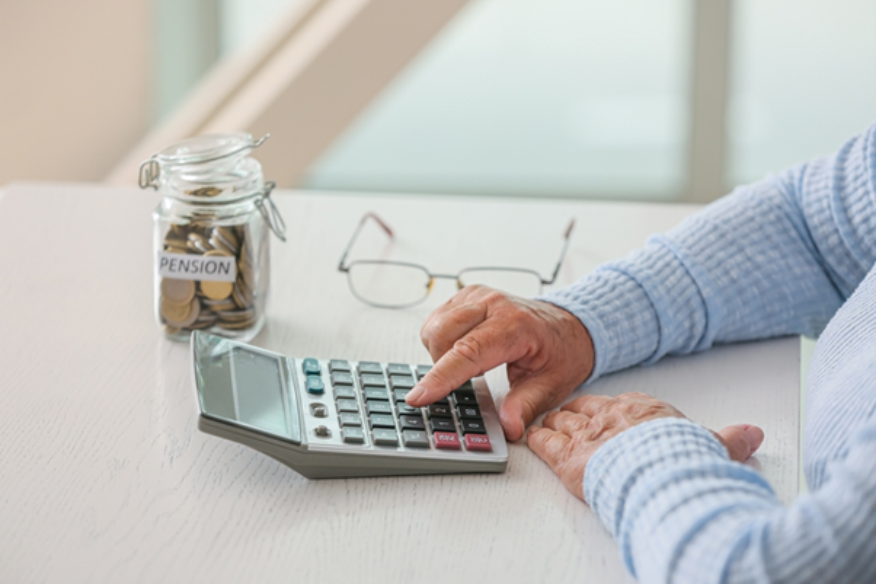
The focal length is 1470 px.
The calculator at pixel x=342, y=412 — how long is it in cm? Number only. 17.2
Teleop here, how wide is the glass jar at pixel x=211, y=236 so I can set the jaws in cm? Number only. 8.1
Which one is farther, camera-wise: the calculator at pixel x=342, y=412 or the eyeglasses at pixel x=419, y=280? eyeglasses
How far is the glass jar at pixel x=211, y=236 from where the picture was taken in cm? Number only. 90.8
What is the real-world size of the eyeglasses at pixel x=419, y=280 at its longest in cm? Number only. 15.6
